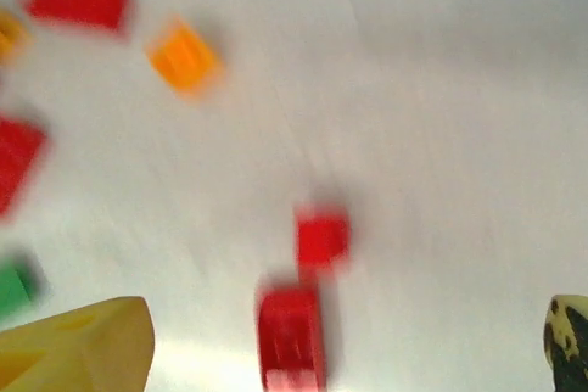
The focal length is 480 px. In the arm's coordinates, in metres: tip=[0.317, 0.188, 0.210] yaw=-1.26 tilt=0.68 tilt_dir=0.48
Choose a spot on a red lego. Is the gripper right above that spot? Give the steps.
Red lego: at (292, 362)
Where the gripper would land: (392, 269)
Gap right in the picture: about -0.054 m
Gap up in the picture: about -0.047 m
Picture right, in the arm's axes = (cos(yaw), sin(yaw)) = (cos(-1.26), sin(-1.26)) = (0.306, -0.952)
Picture up, in the arm's axes = (-sin(yaw), cos(yaw)) = (0.952, 0.306)
Move = gap right * picture right + gap up * picture up = -0.054 * (0.306, -0.952) + (-0.047) * (0.952, 0.306) = (-0.061, 0.037) m
New position = tip + move = (0.317, 0.188) + (-0.061, 0.037) = (0.256, 0.225) m
Length of the move = sqrt((-0.061)^2 + 0.037^2) = 0.071 m
Lined up (within 0.02 m)? 0.071 >= 0.02, so no
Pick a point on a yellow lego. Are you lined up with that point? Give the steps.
Yellow lego: at (184, 61)
Where the gripper would land: (392, 269)
Gap right in the picture: about -0.115 m
Gap up in the picture: about 0.121 m
Picture right, in the arm's axes = (cos(yaw), sin(yaw)) = (cos(-1.26), sin(-1.26)) = (0.306, -0.952)
Picture up, in the arm's axes = (-sin(yaw), cos(yaw)) = (0.952, 0.306)
Move = gap right * picture right + gap up * picture up = -0.115 * (0.306, -0.952) + 0.121 * (0.952, 0.306) = (0.080, 0.147) m
New position = tip + move = (0.317, 0.188) + (0.080, 0.147) = (0.397, 0.335) m
Length of the move = sqrt(0.080^2 + 0.147^2) = 0.167 m
Lined up (within 0.02 m)? 0.167 >= 0.02, so no
